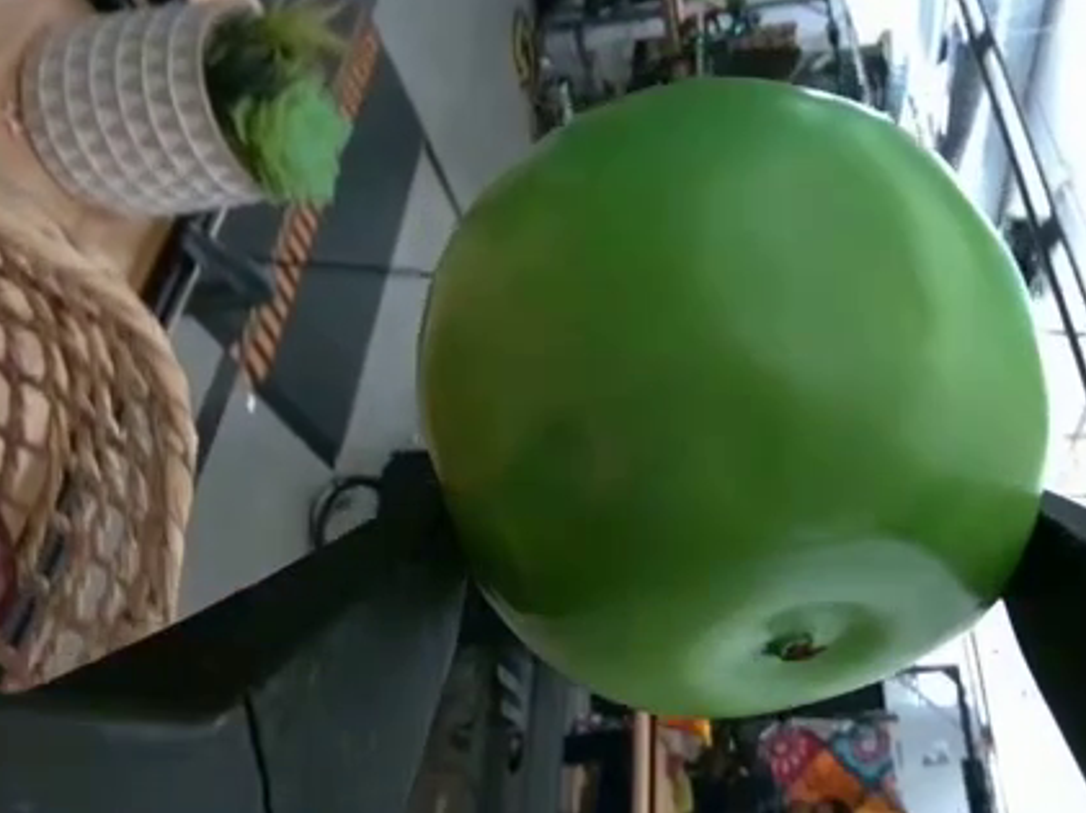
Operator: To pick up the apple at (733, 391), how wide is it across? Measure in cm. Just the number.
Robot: 6.6
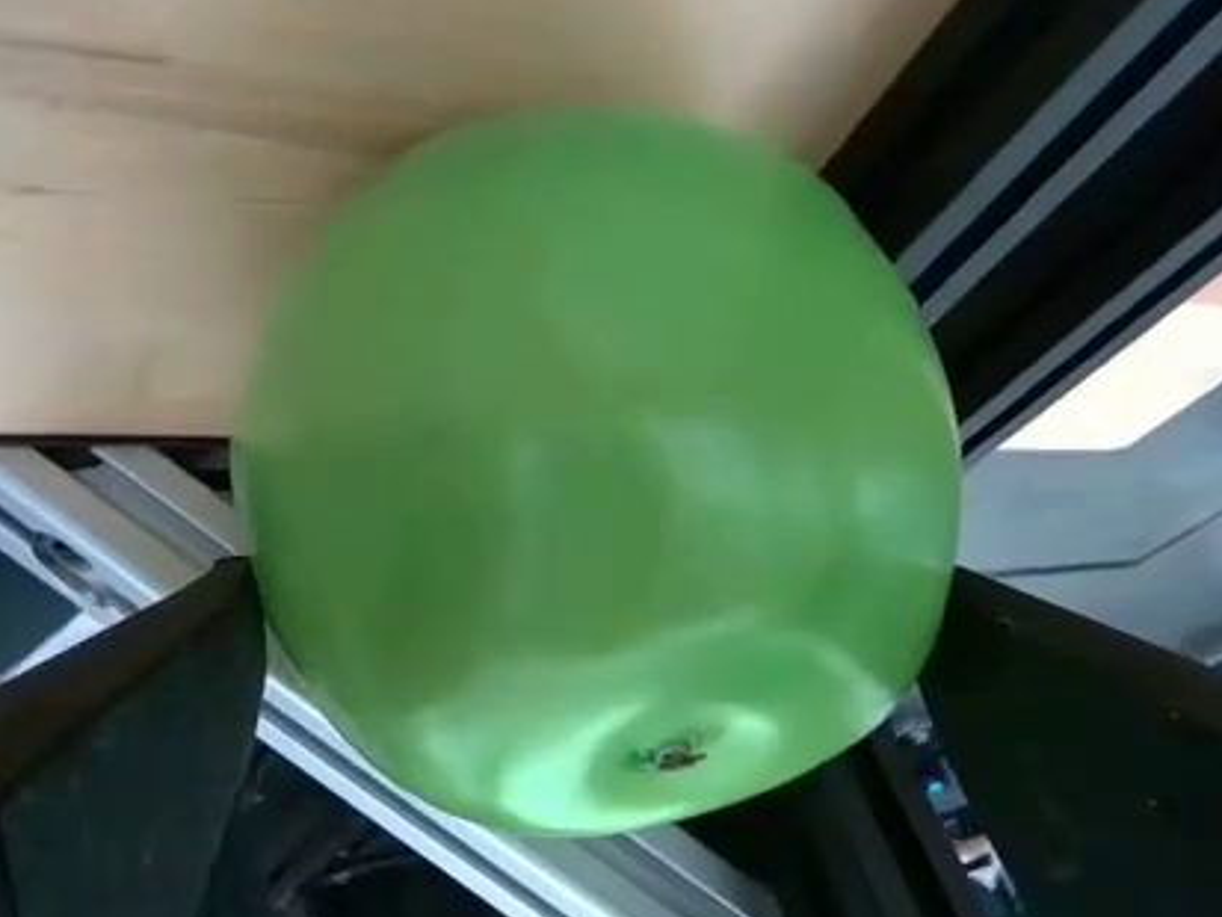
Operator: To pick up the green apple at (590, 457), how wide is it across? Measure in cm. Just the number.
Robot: 6.7
